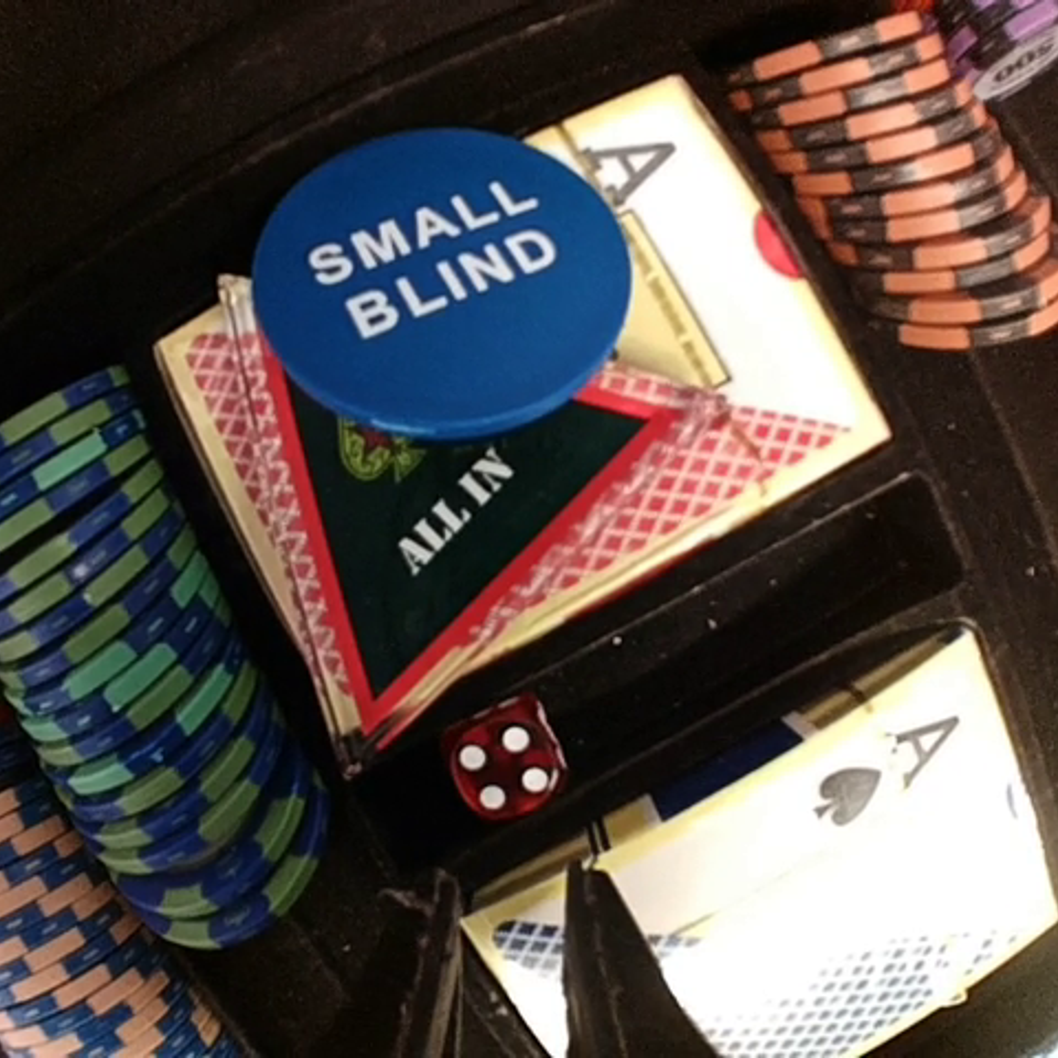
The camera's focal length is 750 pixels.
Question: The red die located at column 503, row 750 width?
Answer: Looks like 1.6 centimeters.

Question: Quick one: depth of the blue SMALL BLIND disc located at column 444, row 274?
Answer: 9.0 centimeters.

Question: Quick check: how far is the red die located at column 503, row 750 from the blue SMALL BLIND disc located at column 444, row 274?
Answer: approx 6.7 centimeters

